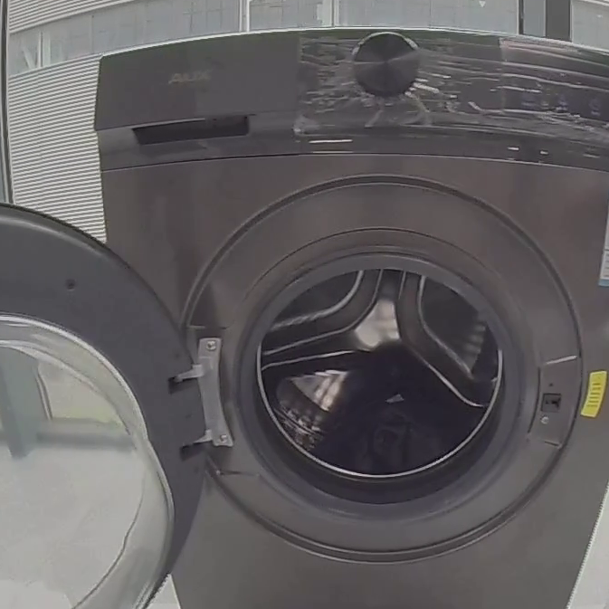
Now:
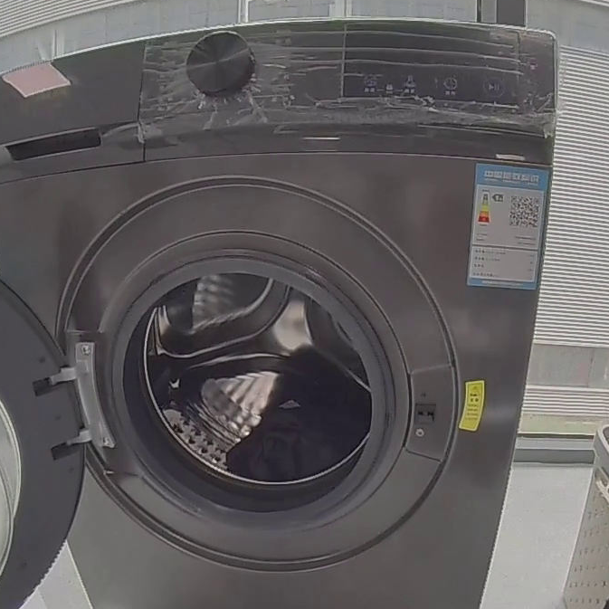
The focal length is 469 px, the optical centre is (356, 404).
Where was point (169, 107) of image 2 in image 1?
[331, 101]
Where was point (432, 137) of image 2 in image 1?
[577, 152]
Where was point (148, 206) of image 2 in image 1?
[298, 199]
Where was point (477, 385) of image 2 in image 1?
[600, 376]
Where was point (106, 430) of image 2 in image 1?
[225, 428]
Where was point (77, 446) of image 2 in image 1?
[201, 445]
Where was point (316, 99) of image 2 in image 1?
[478, 108]
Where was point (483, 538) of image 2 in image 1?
[588, 517]
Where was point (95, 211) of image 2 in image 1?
[236, 201]
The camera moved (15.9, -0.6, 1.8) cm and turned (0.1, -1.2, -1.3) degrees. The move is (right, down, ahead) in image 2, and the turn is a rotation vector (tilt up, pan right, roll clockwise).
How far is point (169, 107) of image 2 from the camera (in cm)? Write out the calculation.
Same point in image 1: (331, 101)
Lens distortion: too large to triangulate
Depth by eye ≈ 36.3 cm
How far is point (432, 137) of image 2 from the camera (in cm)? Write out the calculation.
Same point in image 1: (577, 152)
Lens distortion: too large to triangulate
Depth by eye ≈ 36.9 cm
